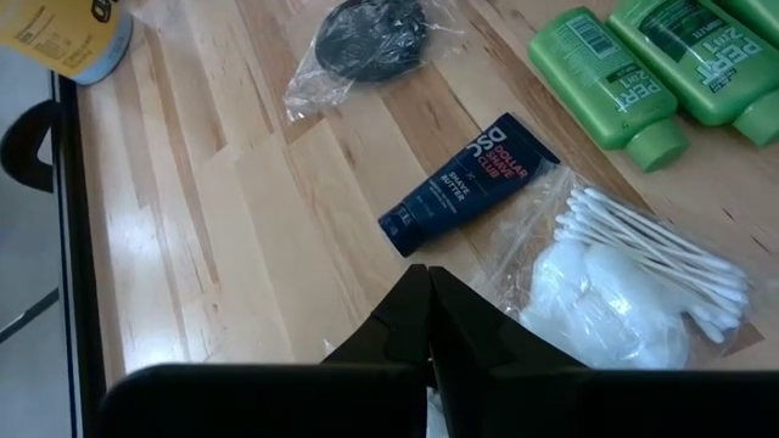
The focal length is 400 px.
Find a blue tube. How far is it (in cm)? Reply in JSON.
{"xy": [502, 162], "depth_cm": 22.4}
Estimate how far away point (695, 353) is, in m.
0.172
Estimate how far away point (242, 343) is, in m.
0.278
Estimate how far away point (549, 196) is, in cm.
21.3
